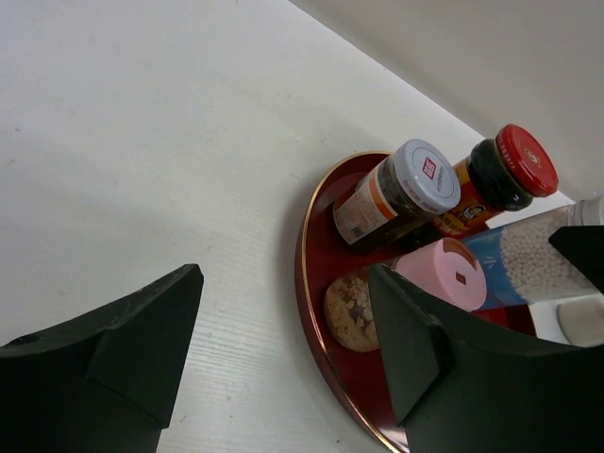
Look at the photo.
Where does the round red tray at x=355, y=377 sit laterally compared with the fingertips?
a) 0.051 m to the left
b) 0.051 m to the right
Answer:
b)
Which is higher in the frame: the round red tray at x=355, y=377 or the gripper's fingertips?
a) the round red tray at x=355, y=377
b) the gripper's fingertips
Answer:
b)
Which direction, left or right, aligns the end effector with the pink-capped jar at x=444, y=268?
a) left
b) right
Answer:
b)
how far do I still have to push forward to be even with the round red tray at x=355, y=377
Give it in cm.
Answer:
1.0 cm.
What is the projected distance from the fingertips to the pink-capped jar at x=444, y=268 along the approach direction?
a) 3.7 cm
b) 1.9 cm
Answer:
a)
